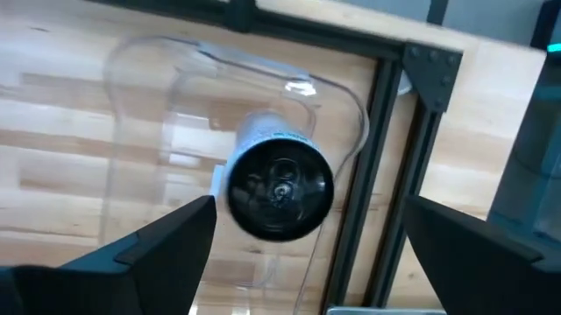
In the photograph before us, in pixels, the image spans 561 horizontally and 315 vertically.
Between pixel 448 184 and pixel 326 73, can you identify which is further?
pixel 448 184

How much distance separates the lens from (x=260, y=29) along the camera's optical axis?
253 millimetres

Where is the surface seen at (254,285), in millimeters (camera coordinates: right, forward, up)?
(-37, 335, -152)

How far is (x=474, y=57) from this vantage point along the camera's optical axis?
0.968ft

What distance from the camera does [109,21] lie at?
0.817 feet

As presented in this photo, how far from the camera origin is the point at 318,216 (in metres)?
0.144

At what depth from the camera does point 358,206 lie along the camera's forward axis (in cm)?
31.4

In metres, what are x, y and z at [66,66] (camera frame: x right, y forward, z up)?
(-0.199, 0.254, 0.083)

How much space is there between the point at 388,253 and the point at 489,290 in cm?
28.1

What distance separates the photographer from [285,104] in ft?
0.939

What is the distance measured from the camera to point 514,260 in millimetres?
60

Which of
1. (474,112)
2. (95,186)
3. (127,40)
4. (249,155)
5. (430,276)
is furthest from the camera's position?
(474,112)

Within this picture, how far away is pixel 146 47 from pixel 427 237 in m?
0.272

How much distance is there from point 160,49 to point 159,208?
0.524 feet

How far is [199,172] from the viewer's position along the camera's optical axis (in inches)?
11.56

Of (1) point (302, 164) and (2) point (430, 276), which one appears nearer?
(2) point (430, 276)

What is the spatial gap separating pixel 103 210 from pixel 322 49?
276 mm

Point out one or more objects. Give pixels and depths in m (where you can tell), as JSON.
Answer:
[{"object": "wood table", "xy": [53, 114], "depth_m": 0.263}, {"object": "clear bin", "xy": [140, 96]}]
